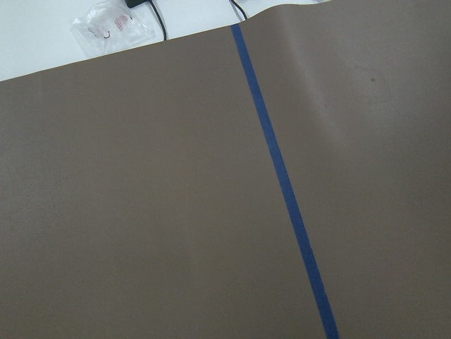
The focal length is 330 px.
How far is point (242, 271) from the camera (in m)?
0.287
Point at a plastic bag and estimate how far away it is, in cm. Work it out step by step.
Position in the image: (108, 30)
Opposite edges: (74, 36), (138, 18)
Apparent size = √((138 − 74)² + (36 − 18)²) = 66 px
Actual size ≈ 10.7 cm
Depth = focal length × actual size / apparent size = 330 × 10.7 / 66 = 53.5 cm
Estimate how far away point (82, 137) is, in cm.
34.8
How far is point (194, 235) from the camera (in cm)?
30.1
